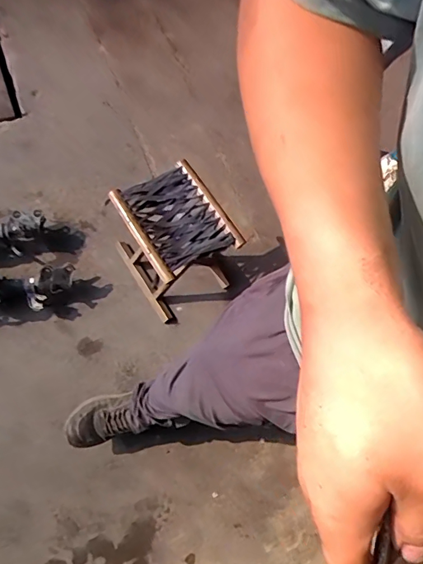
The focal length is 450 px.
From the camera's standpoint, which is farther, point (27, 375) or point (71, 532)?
point (27, 375)

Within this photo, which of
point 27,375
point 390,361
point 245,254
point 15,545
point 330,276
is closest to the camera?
point 390,361

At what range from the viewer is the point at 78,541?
1128 mm

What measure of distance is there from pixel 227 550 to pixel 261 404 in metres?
0.751

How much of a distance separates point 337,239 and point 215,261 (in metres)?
1.189

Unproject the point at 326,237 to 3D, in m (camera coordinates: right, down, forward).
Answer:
(0.054, -0.021, 0.213)

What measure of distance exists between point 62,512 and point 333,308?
119.3 cm

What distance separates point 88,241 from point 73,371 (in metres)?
0.461

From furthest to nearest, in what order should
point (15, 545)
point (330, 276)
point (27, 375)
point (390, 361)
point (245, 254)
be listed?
point (245, 254) > point (27, 375) > point (15, 545) > point (330, 276) > point (390, 361)

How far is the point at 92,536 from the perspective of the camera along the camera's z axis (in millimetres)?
1134

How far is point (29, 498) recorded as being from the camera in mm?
1161

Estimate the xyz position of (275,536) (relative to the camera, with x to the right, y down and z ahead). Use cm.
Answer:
(16.3, 64.8, 114.4)

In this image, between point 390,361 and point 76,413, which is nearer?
point 390,361

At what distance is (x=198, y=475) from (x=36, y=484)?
424 millimetres

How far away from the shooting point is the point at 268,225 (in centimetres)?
149.4

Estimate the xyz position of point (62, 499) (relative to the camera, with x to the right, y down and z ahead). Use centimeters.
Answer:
(-38.2, 56.1, 116.1)

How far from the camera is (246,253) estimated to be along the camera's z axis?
56.93 inches

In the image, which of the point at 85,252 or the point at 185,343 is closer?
the point at 185,343

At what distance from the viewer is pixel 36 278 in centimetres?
138.2

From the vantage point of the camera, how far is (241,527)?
1.153 metres

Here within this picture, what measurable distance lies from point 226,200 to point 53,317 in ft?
2.216

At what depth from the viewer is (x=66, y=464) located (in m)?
1.194

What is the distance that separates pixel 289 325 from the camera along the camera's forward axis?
1.661 feet
